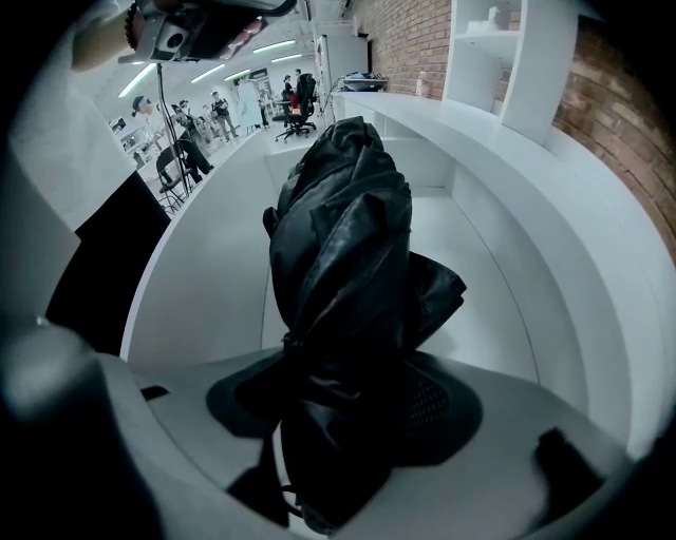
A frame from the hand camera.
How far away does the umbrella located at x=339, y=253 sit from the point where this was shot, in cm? About 6.1 centimetres.
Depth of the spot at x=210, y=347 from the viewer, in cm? About 7.3 centimetres.
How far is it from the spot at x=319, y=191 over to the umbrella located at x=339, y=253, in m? About 0.032 metres.
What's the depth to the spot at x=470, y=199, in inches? About 6.6 inches.
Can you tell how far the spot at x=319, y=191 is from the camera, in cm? About 6.8 centimetres.
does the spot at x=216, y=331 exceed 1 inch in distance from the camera Yes.
